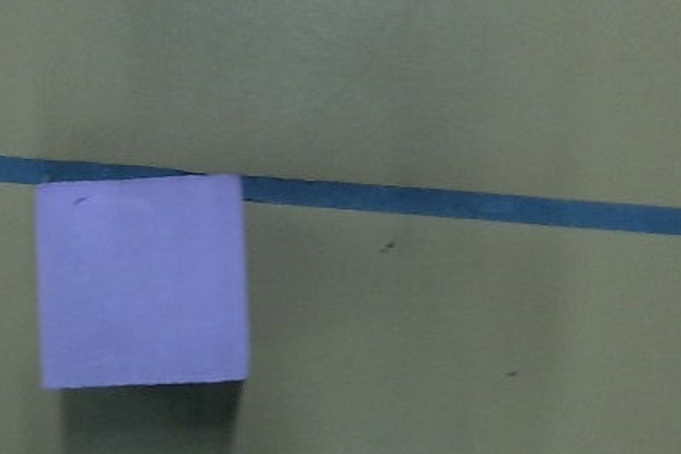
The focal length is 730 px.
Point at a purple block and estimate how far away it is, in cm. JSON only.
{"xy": [142, 259], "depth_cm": 21.5}
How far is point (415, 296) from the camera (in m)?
0.272
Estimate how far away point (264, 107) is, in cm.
27.5
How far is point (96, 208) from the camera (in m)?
0.216
